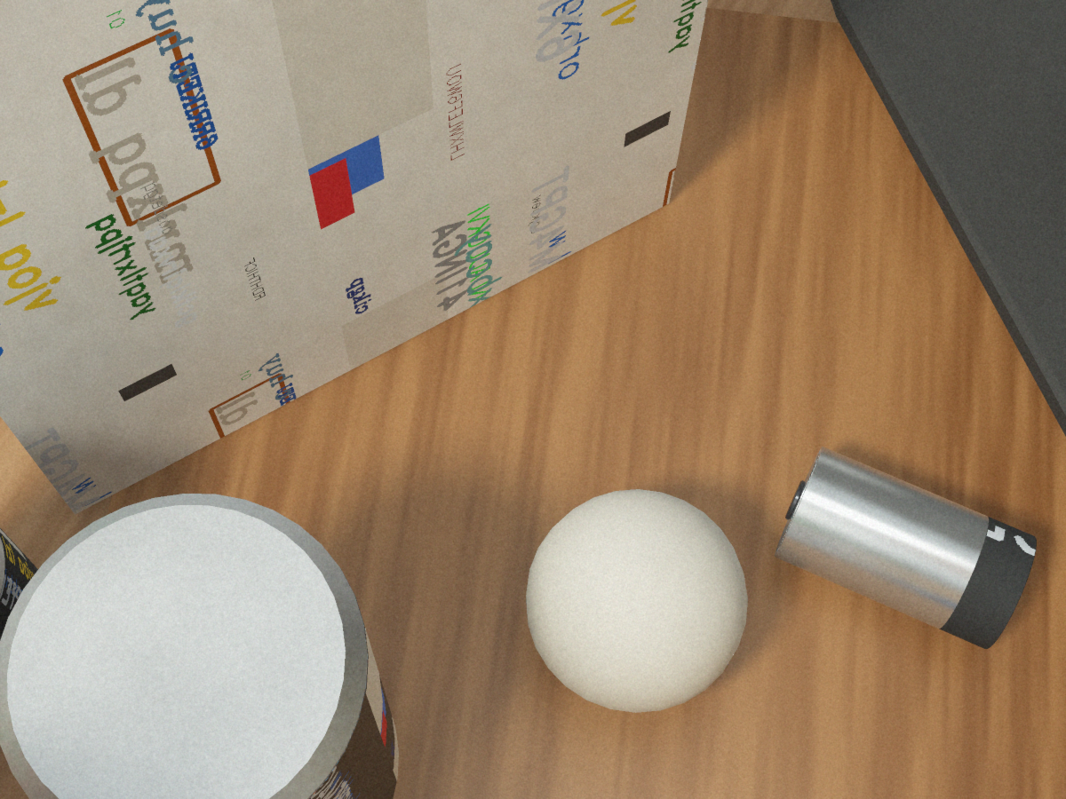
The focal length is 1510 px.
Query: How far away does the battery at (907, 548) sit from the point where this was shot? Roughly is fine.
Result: 39 cm
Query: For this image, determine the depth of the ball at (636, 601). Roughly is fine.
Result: 36 cm
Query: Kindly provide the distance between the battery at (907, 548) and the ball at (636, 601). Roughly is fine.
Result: 8 cm
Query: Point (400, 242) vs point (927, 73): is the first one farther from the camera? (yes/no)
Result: No
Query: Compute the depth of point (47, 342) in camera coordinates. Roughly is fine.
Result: 35 cm
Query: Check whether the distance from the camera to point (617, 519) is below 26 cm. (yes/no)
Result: No
